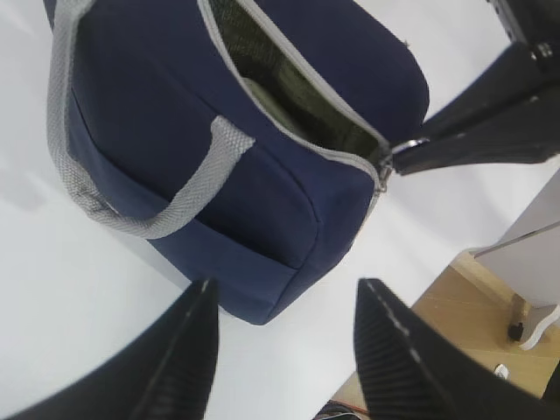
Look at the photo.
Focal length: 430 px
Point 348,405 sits 104.9 cm from the camera.
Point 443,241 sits 47.8 cm from the camera.
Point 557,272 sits 132.9 cm from the camera.
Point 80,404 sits 6.4 cm from the camera.
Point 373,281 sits 11.5 cm from the camera.
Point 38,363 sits 31.5 cm from the camera.
